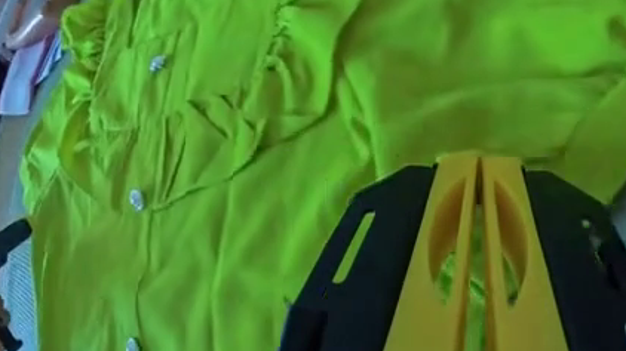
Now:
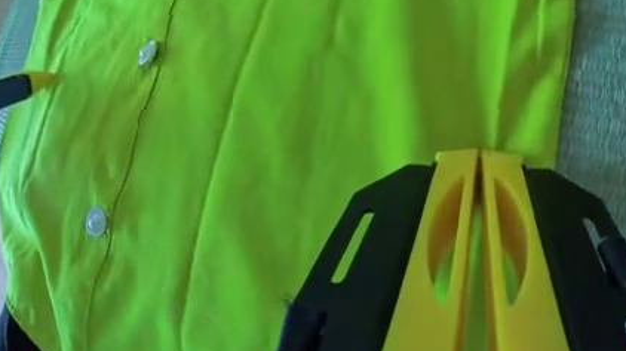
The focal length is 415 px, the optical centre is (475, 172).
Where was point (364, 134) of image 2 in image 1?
out of view
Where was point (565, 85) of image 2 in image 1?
out of view
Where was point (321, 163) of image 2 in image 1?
out of view
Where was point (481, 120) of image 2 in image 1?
out of view
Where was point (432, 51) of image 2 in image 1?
out of view
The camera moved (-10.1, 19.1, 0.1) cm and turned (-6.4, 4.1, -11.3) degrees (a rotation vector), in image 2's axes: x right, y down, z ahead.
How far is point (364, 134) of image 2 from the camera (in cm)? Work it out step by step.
Same point in image 1: out of view, so can't triangulate
Depth ~ 26.6 cm
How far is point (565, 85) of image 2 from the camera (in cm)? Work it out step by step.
Same point in image 1: out of view, so can't triangulate
Depth ~ 25.0 cm
